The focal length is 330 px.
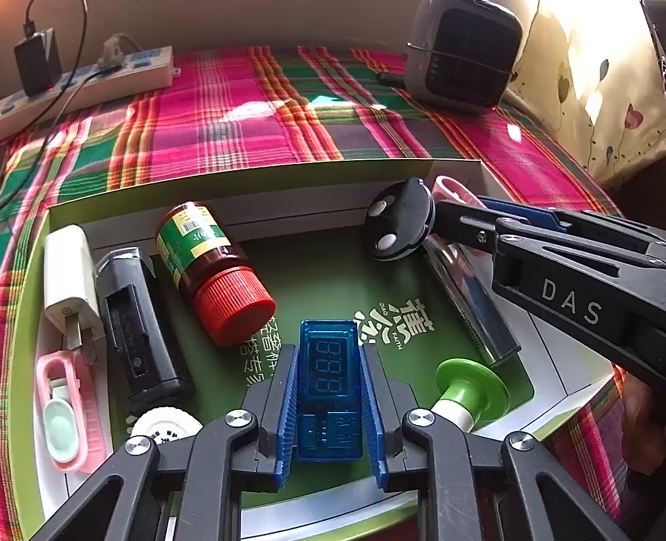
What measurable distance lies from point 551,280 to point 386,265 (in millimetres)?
100

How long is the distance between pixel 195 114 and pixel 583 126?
57.4 cm

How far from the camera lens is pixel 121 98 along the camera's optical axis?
0.243 metres

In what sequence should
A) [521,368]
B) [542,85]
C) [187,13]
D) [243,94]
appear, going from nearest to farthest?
[521,368] < [243,94] < [187,13] < [542,85]

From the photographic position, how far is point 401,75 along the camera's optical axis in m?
0.332

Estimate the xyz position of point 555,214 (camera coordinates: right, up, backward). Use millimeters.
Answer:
(108, 27, -133)

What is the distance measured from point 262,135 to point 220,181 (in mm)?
98

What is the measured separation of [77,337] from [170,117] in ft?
0.669

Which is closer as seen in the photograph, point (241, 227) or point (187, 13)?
point (241, 227)

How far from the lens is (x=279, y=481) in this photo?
0.213ft

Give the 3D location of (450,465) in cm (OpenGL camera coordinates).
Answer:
(2.6, -4.3, -6.1)

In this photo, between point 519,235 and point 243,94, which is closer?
point 519,235

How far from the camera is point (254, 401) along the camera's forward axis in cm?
8.7

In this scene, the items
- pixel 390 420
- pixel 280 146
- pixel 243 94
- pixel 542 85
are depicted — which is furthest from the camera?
pixel 542 85

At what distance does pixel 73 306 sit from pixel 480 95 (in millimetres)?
376

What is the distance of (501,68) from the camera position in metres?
0.267

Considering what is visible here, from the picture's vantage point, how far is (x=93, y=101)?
9.08 inches

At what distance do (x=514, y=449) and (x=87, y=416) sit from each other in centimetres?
14.0

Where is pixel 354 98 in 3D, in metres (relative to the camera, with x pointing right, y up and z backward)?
(0.020, 0.162, -0.283)

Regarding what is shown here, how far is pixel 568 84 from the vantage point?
39.5cm

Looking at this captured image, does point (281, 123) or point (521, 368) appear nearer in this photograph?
point (521, 368)

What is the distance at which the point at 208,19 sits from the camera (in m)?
0.328

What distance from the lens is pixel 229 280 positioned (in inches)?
4.48
